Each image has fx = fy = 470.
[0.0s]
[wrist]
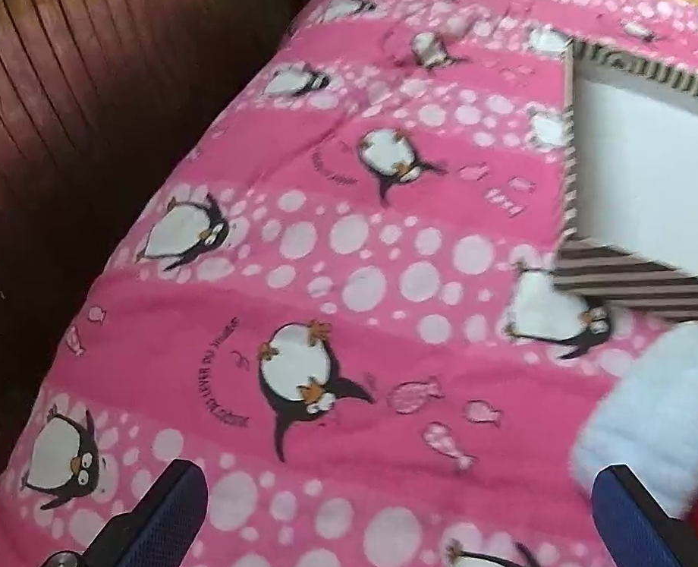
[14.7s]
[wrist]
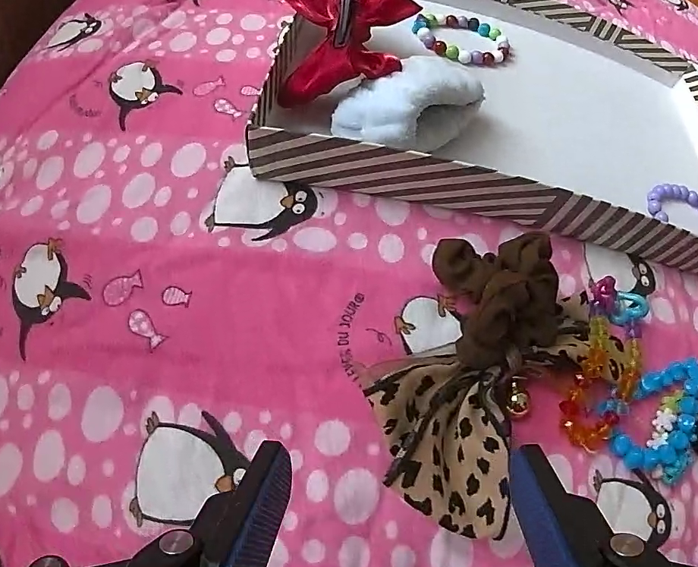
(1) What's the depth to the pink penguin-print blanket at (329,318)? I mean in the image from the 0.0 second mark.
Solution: ~20.4 cm
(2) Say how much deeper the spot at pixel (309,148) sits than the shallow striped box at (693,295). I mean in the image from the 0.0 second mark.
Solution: ~10.4 cm
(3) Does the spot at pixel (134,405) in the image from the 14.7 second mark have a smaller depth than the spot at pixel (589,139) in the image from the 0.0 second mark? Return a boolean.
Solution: True
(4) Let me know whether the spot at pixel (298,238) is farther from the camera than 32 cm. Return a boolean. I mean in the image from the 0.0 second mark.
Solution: False
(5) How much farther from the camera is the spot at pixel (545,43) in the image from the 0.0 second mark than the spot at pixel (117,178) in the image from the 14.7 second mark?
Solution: 12.2 cm
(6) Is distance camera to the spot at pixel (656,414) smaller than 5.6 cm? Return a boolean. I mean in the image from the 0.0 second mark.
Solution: False
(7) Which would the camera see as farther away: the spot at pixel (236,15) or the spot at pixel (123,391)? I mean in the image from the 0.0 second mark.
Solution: The spot at pixel (236,15)
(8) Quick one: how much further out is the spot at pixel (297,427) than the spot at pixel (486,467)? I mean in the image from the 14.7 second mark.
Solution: ~2.6 cm
